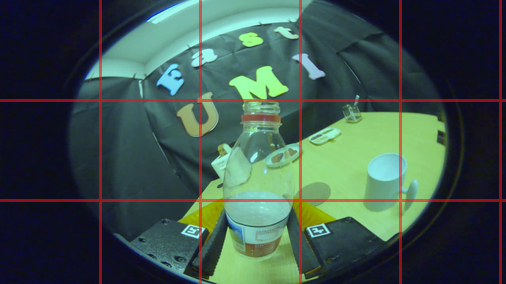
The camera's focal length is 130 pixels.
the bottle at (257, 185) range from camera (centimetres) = 8.5
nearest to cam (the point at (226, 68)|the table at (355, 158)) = table at (355, 158)
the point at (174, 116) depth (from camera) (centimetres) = 83.4
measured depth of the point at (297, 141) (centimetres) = 81.4
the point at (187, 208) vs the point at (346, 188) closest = point at (346, 188)
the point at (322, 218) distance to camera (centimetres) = 8.2
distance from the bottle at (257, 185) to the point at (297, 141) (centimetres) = 78.0
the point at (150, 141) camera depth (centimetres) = 72.5
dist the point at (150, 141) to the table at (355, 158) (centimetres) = 117.4
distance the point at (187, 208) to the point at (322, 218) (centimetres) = 96.2
